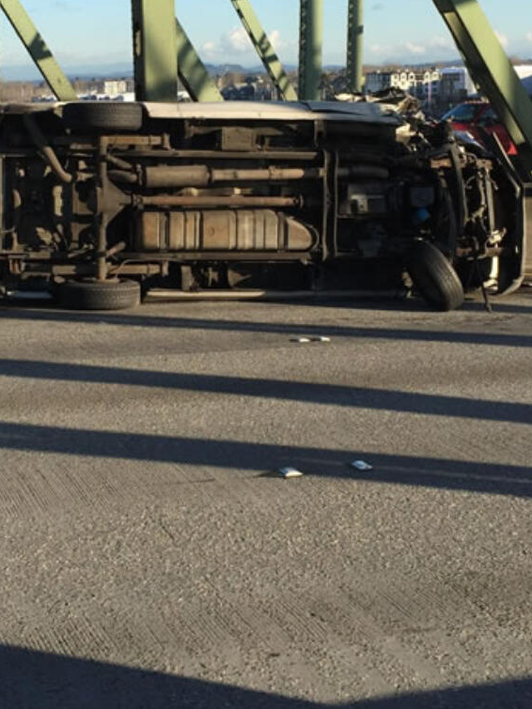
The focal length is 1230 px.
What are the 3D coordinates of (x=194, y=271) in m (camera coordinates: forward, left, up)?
(11.85, 0.70, 0.80)

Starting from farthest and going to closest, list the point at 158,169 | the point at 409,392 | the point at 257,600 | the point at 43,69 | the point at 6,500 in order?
the point at 43,69, the point at 158,169, the point at 409,392, the point at 6,500, the point at 257,600

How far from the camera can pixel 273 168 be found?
11.5 metres

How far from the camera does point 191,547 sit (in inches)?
196

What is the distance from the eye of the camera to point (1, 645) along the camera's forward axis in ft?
13.3

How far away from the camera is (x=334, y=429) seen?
690 cm

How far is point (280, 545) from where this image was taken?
504 centimetres

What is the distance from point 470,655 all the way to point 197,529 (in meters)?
1.47

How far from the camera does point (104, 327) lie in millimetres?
10277

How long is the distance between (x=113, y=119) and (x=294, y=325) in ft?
8.29

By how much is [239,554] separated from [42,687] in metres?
1.29

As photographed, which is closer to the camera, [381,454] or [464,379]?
[381,454]

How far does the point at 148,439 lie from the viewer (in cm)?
659

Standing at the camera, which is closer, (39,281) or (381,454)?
(381,454)

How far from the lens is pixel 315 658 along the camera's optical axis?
13.2ft

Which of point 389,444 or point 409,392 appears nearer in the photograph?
point 389,444

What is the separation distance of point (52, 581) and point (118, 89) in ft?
77.0

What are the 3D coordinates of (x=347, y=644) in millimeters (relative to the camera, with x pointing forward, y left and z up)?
(4148, -262, -945)

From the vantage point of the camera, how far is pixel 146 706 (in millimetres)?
3684

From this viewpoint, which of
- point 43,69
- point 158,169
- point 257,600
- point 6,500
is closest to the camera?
point 257,600

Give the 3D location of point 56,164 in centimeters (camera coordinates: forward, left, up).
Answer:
(1093, 190, 172)

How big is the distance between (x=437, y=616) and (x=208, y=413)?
3.01 metres

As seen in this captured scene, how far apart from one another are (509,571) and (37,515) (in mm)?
1974
